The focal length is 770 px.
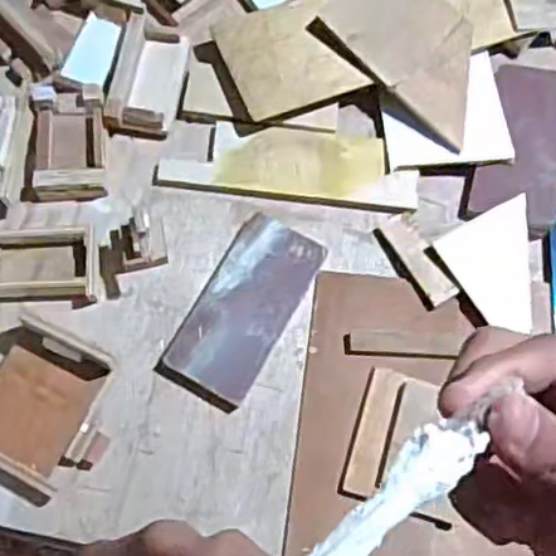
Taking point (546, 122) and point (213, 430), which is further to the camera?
point (546, 122)

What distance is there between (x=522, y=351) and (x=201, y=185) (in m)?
0.641

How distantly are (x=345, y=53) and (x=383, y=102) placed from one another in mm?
69

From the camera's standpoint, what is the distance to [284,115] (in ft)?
2.853

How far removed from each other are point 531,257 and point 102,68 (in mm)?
517

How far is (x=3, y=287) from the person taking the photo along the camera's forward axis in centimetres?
78.8

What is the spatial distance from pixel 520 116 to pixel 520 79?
43mm

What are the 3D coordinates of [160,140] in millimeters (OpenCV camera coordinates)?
(-133, -155, 868)

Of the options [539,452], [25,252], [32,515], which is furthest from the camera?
[25,252]

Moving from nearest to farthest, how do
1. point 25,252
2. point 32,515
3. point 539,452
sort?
1. point 539,452
2. point 32,515
3. point 25,252

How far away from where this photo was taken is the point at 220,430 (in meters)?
0.772

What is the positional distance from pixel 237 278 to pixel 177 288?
0.064 m

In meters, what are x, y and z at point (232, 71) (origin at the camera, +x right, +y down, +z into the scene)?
(-0.052, -0.231, 0.868)

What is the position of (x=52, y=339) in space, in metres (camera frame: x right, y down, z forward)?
(-0.225, 0.061, 0.754)

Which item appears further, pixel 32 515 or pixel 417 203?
pixel 417 203

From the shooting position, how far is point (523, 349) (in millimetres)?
251

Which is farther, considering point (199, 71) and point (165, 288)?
point (199, 71)

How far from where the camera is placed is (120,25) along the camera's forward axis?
888 mm

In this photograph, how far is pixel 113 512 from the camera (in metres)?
0.746

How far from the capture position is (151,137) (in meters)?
0.864

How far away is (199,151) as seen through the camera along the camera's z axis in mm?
866

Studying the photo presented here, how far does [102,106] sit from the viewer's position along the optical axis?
850mm

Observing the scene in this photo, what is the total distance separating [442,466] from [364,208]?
642 millimetres
